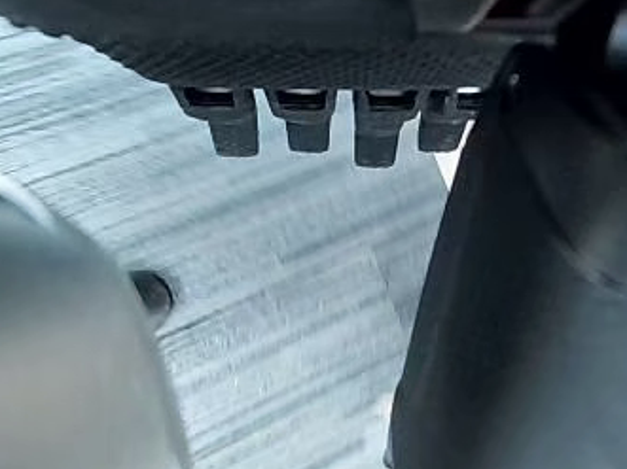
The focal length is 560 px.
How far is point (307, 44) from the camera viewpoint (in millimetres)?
61

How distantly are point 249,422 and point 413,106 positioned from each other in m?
0.538

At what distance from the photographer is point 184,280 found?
593mm

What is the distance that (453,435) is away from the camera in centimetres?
6.0

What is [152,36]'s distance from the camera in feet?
0.209

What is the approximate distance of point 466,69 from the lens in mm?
68

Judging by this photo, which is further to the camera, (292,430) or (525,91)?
(292,430)

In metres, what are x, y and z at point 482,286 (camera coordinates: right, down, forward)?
(0.017, 0.005, 0.056)

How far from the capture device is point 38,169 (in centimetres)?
57.2

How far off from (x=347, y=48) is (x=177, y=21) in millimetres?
18

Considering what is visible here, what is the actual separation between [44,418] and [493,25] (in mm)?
76

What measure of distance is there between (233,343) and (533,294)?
570mm

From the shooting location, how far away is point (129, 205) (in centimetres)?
58.8

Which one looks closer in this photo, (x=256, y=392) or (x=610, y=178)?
(x=610, y=178)

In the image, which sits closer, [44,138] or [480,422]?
[480,422]

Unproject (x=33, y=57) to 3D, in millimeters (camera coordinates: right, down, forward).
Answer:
(-277, -175, 581)

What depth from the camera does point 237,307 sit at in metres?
0.604

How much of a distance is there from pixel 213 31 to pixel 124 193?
0.559 m

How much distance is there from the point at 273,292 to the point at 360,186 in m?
0.158

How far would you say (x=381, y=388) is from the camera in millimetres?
637

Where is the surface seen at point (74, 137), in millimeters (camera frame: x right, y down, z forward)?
(-238, -98, 582)
